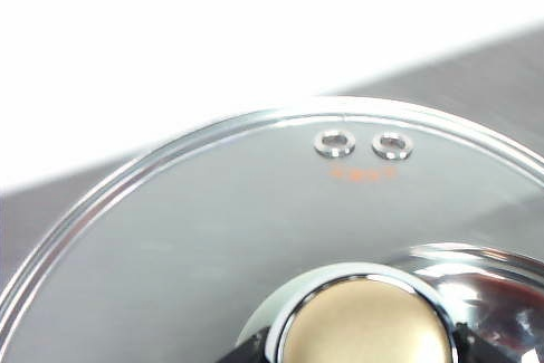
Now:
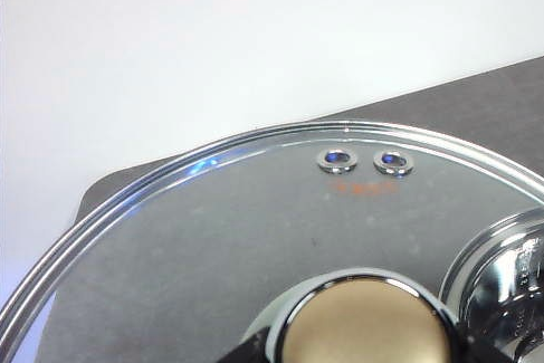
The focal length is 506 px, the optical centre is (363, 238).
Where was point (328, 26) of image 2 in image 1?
[148, 48]
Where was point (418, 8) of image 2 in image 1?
[251, 29]
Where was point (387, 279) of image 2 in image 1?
moved
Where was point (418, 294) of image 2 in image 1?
moved
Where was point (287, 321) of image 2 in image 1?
moved
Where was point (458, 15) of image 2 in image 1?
[296, 36]
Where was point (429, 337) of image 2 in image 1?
moved
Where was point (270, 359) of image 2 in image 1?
on the gripper
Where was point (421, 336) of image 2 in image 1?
moved
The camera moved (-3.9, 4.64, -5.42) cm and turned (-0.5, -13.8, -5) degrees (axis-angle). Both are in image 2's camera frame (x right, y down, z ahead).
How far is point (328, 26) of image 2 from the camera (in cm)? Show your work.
Same point in image 1: (148, 48)
Lens distortion: small
Corrected for the turn = (148, 48) rotated by (0.5, 13.8, 5) degrees = (296, 44)
Shift in x = 296 - 328 = -32 px
Pixels from centre = 296 - 363 = -67 px
Depth = (focal length × move right - pixels from centre × move ahead) / shift = (506 × (-3.9) - (-67) × (-5.42)) / (-32) = (-1973.4 - 363.14) / (-32) = -2336.54 / (-32) = 73.0 cm
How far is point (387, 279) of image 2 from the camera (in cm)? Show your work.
Same point in image 1: it moved, so can't triangulate
Depth ≈ 11.5 cm
